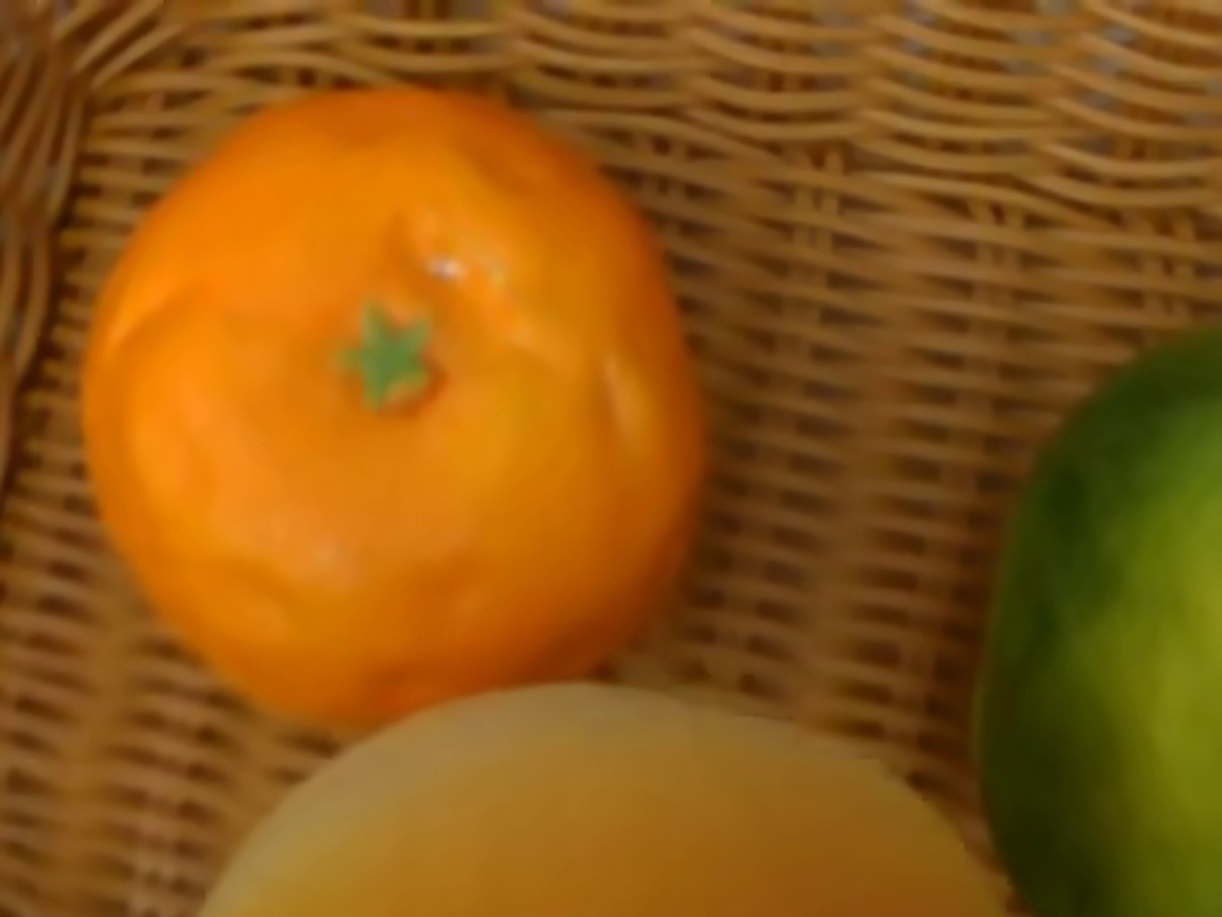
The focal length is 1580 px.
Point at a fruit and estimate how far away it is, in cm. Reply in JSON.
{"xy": [393, 396], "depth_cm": 18.0}
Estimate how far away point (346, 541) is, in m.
0.179
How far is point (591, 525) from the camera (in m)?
0.182
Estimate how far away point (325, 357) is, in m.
0.180
